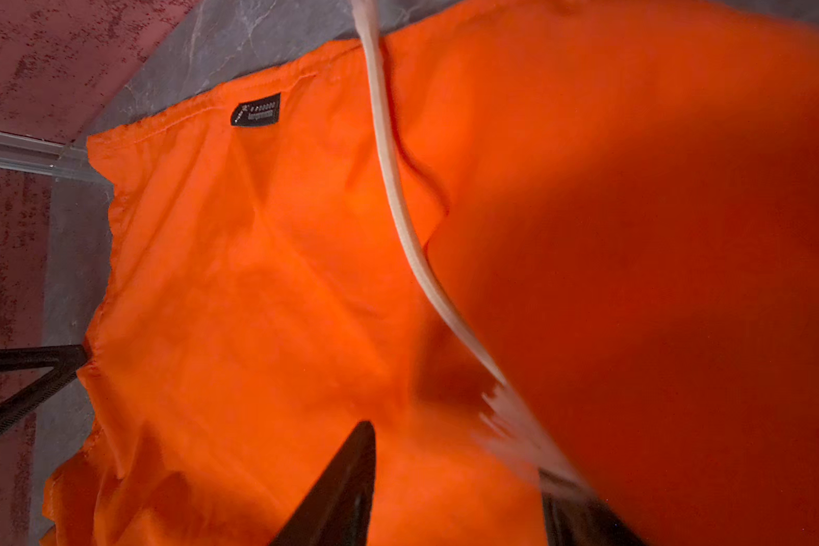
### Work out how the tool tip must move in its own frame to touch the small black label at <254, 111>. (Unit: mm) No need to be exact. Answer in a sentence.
Getting the fingertips onto the small black label at <254, 111> requires moving 100 mm to the left, 62 mm up and 129 mm forward.

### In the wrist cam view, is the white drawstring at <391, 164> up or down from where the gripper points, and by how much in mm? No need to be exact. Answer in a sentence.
Relative to where the jaws point in the wrist view, the white drawstring at <391, 164> is 56 mm up.

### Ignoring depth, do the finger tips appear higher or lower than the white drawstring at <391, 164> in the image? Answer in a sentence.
In the image, the finger tips appear lower than the white drawstring at <391, 164>.

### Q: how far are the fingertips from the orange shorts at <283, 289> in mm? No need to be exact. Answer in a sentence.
The orange shorts at <283, 289> sit 96 mm from the gripper's fingertips.

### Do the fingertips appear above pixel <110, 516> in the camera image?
Yes.

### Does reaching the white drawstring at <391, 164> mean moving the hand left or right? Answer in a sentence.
Relative to the end effector, the white drawstring at <391, 164> falls on the left.

